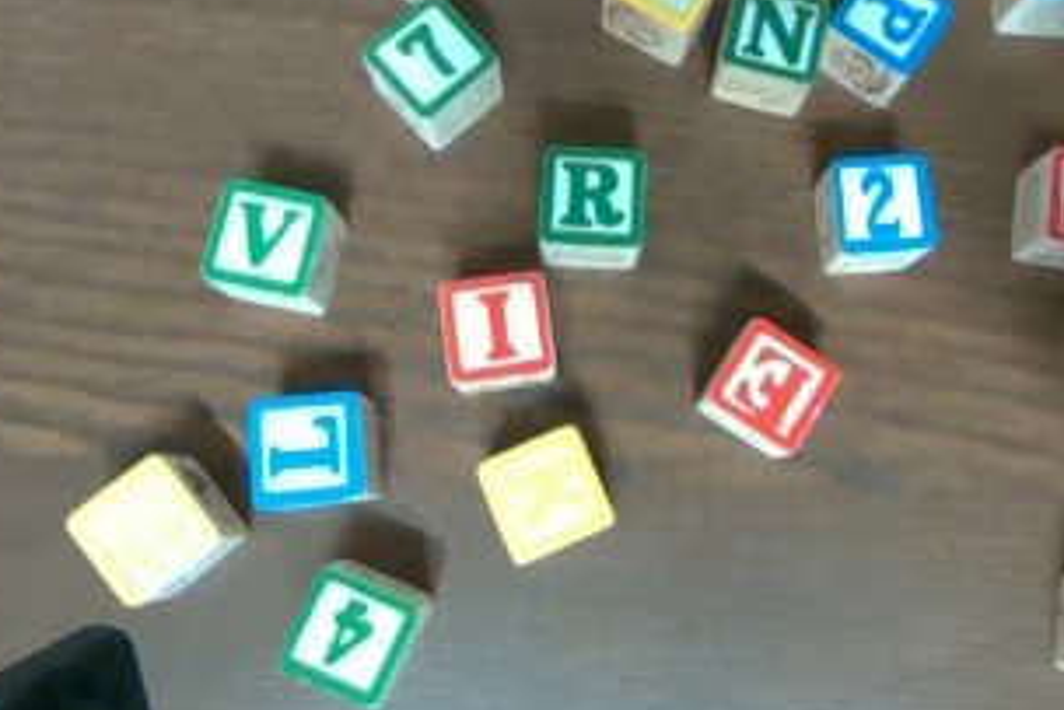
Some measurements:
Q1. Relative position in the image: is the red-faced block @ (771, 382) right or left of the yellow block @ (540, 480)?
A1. Right

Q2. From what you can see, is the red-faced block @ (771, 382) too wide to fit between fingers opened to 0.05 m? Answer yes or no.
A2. No

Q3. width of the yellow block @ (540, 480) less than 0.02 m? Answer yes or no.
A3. No

